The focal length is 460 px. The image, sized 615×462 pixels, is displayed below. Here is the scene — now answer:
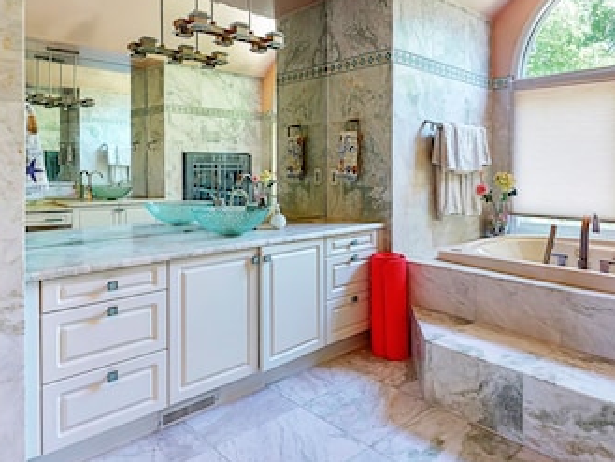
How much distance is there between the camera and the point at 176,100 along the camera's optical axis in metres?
2.75

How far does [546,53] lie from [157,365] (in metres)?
3.40

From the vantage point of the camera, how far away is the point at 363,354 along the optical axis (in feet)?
9.79

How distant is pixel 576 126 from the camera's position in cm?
314

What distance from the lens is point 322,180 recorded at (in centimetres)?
340

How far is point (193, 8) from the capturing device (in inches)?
107

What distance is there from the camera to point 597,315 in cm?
208

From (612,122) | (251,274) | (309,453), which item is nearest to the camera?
(309,453)

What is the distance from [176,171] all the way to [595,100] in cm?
293

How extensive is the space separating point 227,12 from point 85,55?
3.00ft

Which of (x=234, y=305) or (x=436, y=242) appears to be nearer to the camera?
(x=234, y=305)

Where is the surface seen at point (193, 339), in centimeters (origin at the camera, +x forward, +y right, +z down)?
(228, -50, 48)

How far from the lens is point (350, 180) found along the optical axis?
319cm

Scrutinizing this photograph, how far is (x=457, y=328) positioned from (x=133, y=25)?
2468mm

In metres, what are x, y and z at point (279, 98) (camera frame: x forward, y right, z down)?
(3.34, -0.19, -1.01)

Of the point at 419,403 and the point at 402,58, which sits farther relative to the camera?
the point at 402,58

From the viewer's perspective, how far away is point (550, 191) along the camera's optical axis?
335cm

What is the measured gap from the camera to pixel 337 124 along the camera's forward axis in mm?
3228

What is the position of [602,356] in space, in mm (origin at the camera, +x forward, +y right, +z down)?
(2082, 1379, 569)

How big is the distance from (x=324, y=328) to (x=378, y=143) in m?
1.22

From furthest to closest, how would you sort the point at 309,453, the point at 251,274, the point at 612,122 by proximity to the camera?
the point at 612,122, the point at 251,274, the point at 309,453

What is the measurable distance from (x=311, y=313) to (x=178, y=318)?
0.80m
